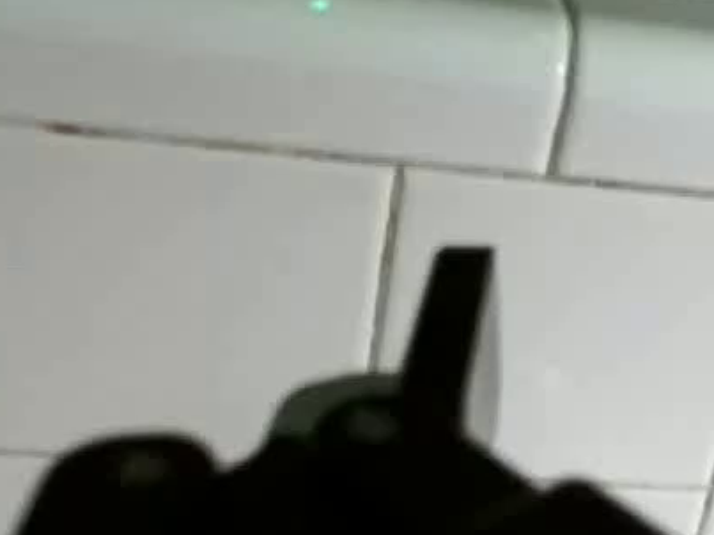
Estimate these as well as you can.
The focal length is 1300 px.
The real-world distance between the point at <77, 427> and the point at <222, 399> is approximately 41 mm.
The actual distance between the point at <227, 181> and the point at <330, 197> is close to 26 mm.
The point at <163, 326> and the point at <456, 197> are 89 mm apart.
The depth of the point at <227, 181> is 350 mm.
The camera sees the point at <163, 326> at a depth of 376 mm.
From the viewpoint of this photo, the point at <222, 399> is 389 mm away.
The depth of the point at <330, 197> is 351 mm.
